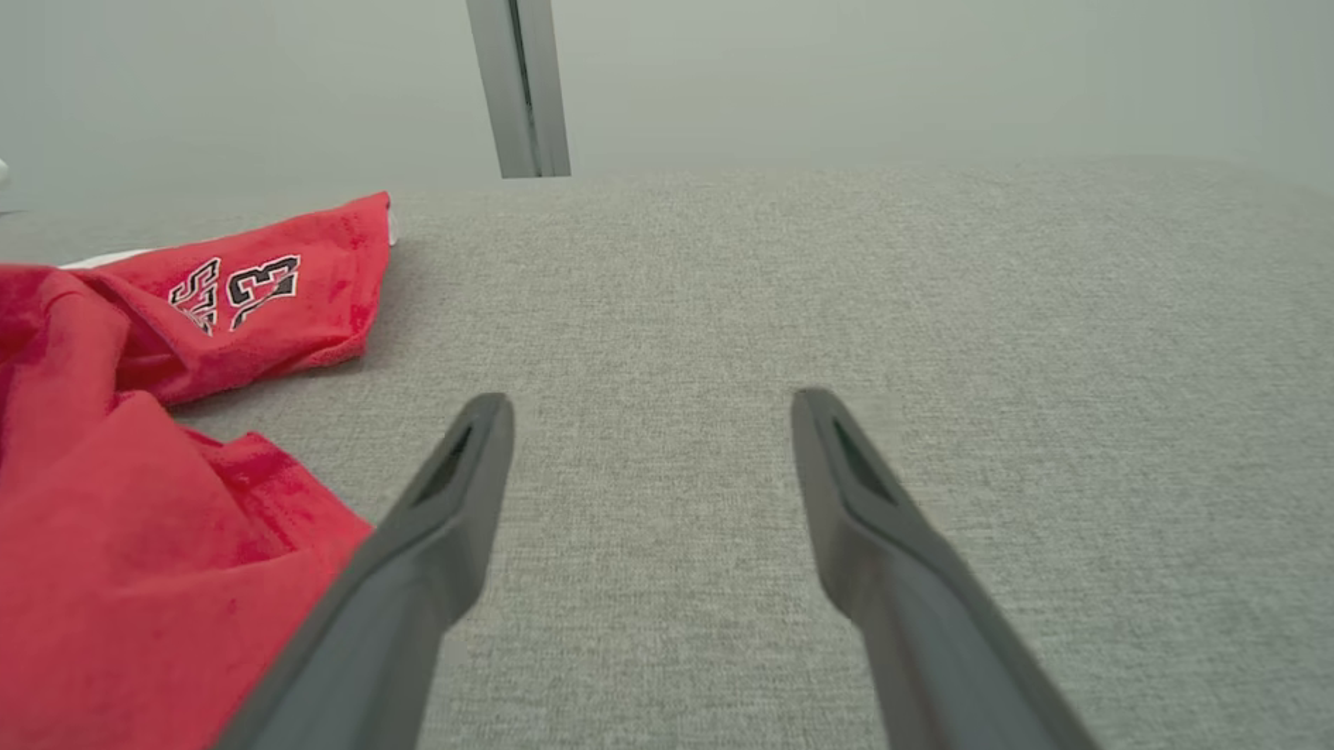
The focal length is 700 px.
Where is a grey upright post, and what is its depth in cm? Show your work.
Position in the image: (506, 7)
Opposite edges: (469, 17), (551, 7)
Apparent size = √((551 - 469)² + (17 - 7)²) = 83 px
Real size ≈ 7.9 cm
Depth = focal length × real size / apparent size = 700 × 7.9 / 83 = 66.6 cm
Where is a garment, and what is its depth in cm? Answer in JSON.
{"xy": [48, 557], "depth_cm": 14.4}
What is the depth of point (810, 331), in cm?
26.6
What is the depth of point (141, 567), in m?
0.154
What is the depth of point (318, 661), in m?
0.063
